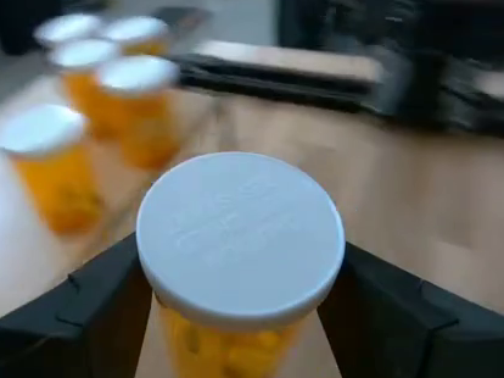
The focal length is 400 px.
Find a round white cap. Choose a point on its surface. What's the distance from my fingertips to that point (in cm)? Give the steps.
Where the fingertips would meet: at (238, 249), depth ≈ 11.0 cm
Round white cap: at (133, 77), depth ≈ 24.6 cm
Ahead = object depth - fingertip depth = 24.6 - 11.0 = 13.6 cm
Right of the fingertips ≈ -5.3 cm
Down from the fingertips ≈ -8.3 cm
Distance = √(ahead² + right² + down²) = √(13.6² + (-5.3)² + (-8.3)²) = 16.8 cm
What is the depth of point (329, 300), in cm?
9.0
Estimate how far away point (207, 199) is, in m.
0.09
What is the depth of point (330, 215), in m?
0.09
